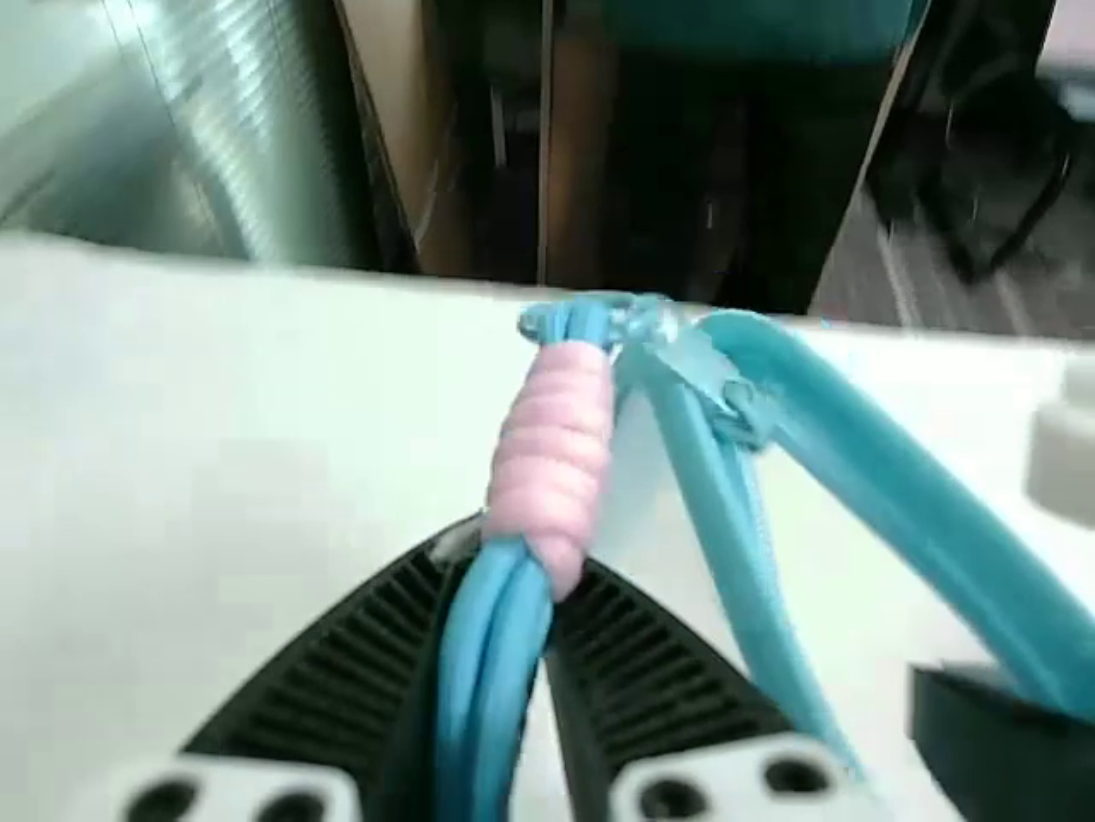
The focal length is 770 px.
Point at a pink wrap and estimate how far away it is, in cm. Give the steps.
Location: (551, 449)
Endpoints: (495, 454), (602, 479)
Span in the image = √((602 - 495)² + (479 - 454)²) = 110 px
Physical span ≈ 1.8 cm
Depth = focal length × physical span / span in the image = 770 × 1.8 / 110 = 12.6 cm
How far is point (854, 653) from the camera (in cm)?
39.2
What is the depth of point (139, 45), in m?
0.826
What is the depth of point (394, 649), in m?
0.097
